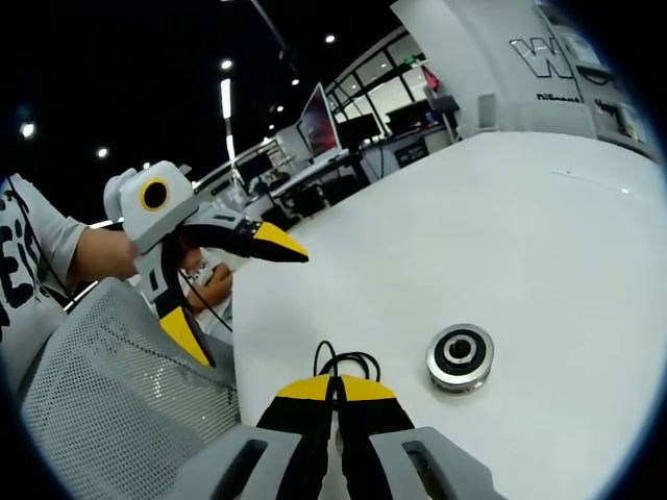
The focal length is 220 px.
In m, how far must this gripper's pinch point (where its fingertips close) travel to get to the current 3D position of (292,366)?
0.071

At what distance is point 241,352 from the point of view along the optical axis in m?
0.224

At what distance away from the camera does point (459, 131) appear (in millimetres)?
1806

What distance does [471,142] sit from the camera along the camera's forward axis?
0.626 metres

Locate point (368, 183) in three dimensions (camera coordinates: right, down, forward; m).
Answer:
(0.125, -0.315, 0.784)

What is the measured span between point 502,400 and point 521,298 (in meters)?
0.081

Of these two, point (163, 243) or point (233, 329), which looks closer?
point (163, 243)

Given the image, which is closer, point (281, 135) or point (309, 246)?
point (309, 246)

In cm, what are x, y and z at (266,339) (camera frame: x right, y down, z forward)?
(-7.6, 7.9, 22.7)

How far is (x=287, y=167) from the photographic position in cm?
387.4

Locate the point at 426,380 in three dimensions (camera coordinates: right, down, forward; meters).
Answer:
(0.057, 0.071, 0.117)

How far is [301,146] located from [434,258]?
471.0 cm

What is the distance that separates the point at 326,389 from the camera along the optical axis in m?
0.086

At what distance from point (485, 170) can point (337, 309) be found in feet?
1.353

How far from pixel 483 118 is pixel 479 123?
9.0cm

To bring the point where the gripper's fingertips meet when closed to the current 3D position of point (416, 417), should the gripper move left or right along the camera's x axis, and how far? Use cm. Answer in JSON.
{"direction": "right", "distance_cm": 4.3}

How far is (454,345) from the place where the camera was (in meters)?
0.109

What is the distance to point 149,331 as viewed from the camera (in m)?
0.173

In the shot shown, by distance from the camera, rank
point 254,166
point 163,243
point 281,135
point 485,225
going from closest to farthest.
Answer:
point 163,243 < point 485,225 < point 254,166 < point 281,135

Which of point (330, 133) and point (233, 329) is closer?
point (233, 329)

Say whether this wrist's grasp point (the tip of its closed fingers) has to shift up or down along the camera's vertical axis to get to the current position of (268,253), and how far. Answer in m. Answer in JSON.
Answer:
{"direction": "up", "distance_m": 0.073}

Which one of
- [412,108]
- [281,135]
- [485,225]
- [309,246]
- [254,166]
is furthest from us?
[281,135]

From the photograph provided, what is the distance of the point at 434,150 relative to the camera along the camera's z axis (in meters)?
1.871

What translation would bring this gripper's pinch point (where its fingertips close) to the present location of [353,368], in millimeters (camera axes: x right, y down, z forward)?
(10, 13, 25)

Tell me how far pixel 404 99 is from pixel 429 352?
3.901 metres

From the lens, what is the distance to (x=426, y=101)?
6.574 feet

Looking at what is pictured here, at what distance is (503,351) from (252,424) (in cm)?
19.1
